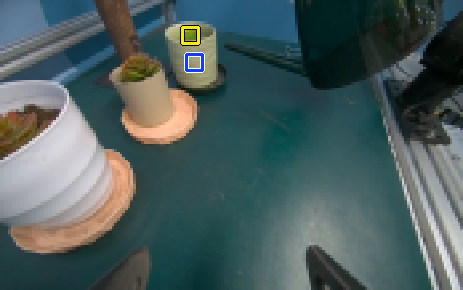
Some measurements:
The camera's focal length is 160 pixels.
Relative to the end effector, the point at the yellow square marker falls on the left.
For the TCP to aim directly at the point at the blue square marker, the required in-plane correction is 7.2 cm left and 9.5 cm up.
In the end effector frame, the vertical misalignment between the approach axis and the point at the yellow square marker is 14.5 cm up.
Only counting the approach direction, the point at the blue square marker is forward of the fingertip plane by 31.4 cm.
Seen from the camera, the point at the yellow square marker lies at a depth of 35.2 cm.
